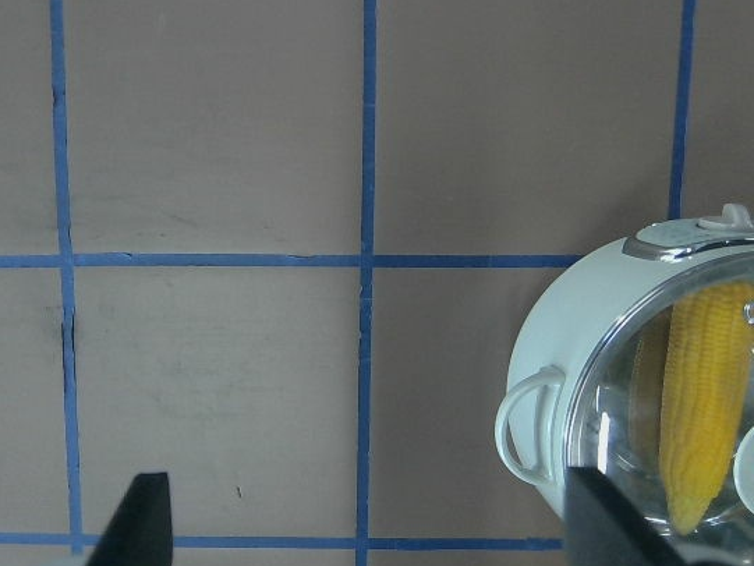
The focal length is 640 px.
Sideways move to line up with the lid at pixel (662, 404), please. No need to be exact. Don't use digits.
Answer: Right: two hundred thirty-seven millimetres
Is the corn at pixel (712, 338) located on the left relative to the gripper in this image?
Answer: No
gripper pushed 500 millimetres where it points... still short of the corn at pixel (712, 338)?
Answer: No
How far ahead, along the approach direction, is the lid at pixel (662, 404) from the gripper fingers? No need to be exact. Don't use digits.
Answer: Two hundred ninety millimetres
